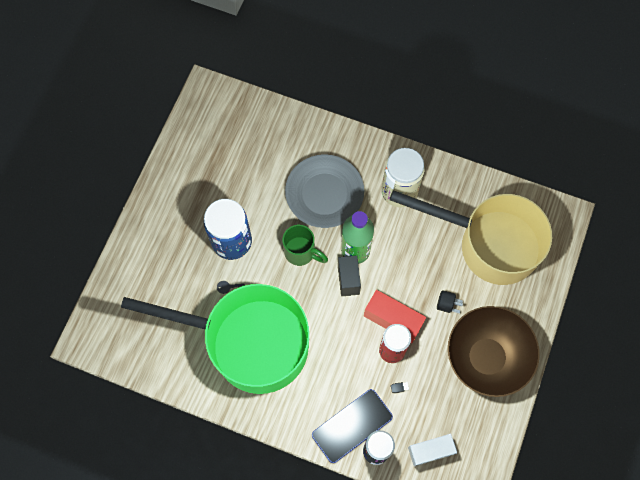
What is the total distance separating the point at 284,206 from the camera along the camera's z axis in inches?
71.95

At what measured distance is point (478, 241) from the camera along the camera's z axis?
179.7cm

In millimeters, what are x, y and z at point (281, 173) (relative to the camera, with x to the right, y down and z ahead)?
(-84, -146, 1852)

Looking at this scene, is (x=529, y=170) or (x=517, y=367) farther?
(x=529, y=170)

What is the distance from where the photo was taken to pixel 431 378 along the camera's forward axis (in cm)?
170.9

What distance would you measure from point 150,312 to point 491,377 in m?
0.689

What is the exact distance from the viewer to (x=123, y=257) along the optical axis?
1791 millimetres

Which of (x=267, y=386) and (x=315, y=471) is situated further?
(x=315, y=471)

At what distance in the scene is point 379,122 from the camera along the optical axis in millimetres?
2745

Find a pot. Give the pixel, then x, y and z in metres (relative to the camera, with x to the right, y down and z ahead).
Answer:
(496, 235), at (0.376, -0.010, 1.801)

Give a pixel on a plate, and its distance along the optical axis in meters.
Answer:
(324, 191), 1.834 meters

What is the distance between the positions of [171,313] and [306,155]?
48.1 cm

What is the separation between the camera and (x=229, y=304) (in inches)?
66.79

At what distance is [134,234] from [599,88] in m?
1.708

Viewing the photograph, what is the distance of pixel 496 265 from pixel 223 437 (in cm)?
105.0

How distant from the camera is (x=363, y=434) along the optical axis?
166.6 cm

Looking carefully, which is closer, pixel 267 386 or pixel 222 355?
pixel 267 386

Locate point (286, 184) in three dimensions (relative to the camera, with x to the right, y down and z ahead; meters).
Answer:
(-0.072, -0.119, 1.819)

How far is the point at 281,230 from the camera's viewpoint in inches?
71.27
